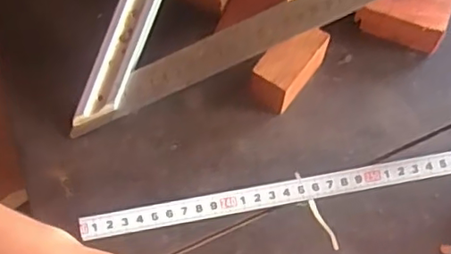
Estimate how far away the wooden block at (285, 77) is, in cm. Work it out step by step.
Edge pixels: (319, 29), (259, 104)
True size ≈ 6.7 cm
Apparent size = √((319 − 259)² + (104 − 29)²) = 96 px
Focal length ≈ 600 px
Depth = focal length × true size ÷ apparent size = 600 × 6.7 ÷ 96 = 41.9 cm
